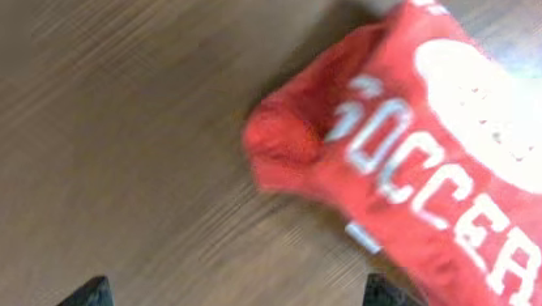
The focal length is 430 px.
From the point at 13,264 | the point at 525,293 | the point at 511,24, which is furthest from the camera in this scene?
the point at 511,24

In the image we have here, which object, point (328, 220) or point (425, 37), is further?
point (328, 220)

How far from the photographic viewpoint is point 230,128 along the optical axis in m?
0.311

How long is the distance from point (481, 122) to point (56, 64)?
29.3 cm

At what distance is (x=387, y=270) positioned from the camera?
34.3 centimetres

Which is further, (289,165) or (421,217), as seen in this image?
(289,165)

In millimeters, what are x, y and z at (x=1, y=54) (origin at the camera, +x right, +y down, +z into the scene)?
(-182, -67, 273)

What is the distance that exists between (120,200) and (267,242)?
11.1 cm

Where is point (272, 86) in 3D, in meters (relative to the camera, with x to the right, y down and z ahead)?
(0.000, -0.049, 0.317)

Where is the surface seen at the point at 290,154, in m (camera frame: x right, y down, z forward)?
(0.014, 0.001, 0.312)

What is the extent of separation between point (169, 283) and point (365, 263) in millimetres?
151

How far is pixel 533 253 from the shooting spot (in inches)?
12.46

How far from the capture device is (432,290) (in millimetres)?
305

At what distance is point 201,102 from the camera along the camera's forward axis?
30.5 centimetres

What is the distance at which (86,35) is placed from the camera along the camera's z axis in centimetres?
28.6

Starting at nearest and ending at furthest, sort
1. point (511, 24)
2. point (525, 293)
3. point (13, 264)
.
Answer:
point (13, 264) → point (525, 293) → point (511, 24)

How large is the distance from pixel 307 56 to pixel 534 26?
0.204m

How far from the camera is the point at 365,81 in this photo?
0.283 meters

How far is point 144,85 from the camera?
29.5cm

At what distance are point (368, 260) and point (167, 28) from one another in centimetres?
23.3

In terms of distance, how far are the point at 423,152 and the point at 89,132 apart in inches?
8.87

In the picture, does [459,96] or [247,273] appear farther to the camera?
[247,273]

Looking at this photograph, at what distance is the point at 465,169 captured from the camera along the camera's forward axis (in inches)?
11.51
